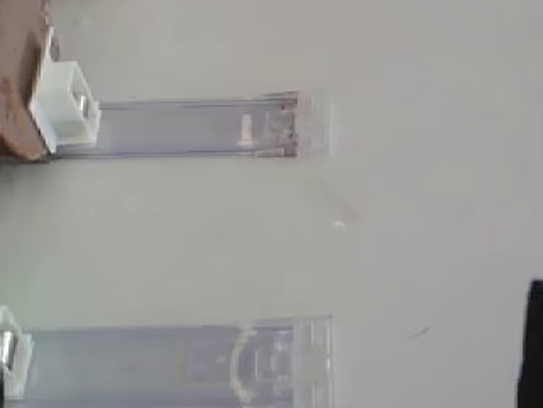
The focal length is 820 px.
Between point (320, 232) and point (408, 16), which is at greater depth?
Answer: point (408, 16)
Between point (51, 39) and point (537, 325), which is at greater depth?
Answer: point (51, 39)
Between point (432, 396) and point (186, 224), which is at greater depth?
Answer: point (186, 224)
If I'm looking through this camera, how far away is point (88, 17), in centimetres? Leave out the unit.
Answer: 43.1
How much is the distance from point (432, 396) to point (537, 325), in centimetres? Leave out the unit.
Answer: 19.5
